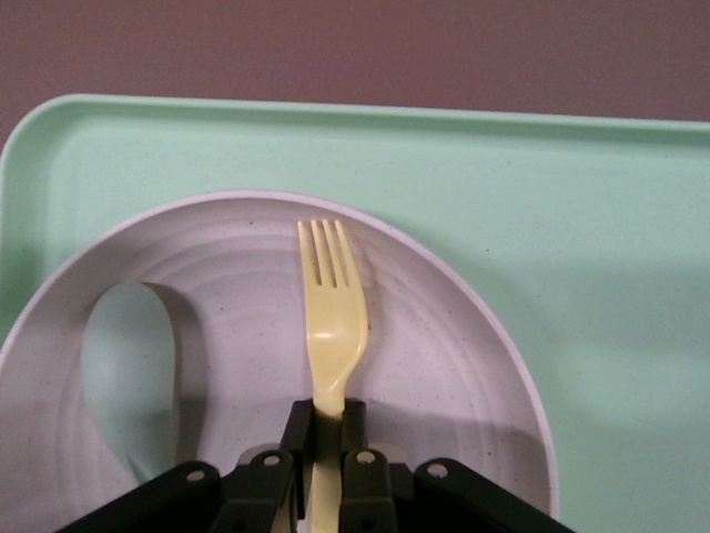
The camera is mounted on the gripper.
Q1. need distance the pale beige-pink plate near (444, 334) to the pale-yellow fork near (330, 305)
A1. Close to 1.6 inches.

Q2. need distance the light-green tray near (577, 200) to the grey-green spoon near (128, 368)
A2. Close to 6.7 inches.

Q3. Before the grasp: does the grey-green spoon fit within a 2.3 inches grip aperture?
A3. Yes

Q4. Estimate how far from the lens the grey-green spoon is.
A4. That's 5.8 inches.

